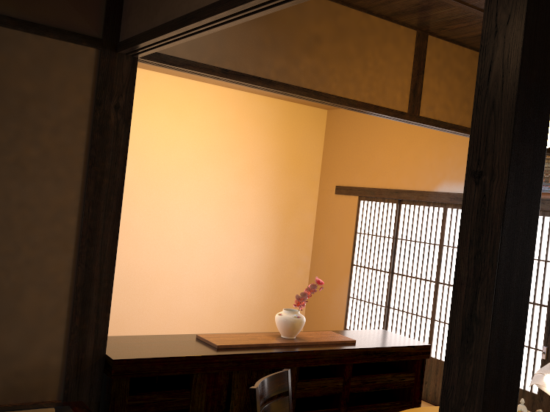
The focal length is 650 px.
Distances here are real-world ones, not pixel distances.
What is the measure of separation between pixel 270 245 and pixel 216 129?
5.11ft

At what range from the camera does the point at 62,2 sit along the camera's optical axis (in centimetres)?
306

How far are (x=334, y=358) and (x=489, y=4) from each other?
293 cm

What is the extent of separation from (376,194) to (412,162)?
2.06 ft

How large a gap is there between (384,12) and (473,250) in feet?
9.90

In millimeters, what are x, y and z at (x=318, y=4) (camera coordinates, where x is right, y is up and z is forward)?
(252, 1176, 3807)

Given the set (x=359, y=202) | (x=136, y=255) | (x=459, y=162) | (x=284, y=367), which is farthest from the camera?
(x=359, y=202)

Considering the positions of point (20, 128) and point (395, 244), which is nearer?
point (20, 128)

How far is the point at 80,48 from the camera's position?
10.2 feet

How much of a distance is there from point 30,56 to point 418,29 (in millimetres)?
2430

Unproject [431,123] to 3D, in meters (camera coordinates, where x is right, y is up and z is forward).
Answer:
(1.06, 0.56, 4.36)

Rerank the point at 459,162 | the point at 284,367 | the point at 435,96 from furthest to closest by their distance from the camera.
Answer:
the point at 459,162 > the point at 435,96 > the point at 284,367

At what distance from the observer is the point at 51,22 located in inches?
119

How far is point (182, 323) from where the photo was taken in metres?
7.38

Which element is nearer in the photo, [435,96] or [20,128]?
[20,128]

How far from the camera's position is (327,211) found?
8.08 m

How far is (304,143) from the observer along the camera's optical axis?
26.6 feet

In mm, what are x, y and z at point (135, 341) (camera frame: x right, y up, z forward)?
(-759, -739, 3595)

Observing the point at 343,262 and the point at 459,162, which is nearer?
the point at 459,162

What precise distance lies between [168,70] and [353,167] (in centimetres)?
241

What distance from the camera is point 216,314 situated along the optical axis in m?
7.60

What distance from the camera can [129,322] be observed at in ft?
23.1

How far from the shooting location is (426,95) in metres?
4.33
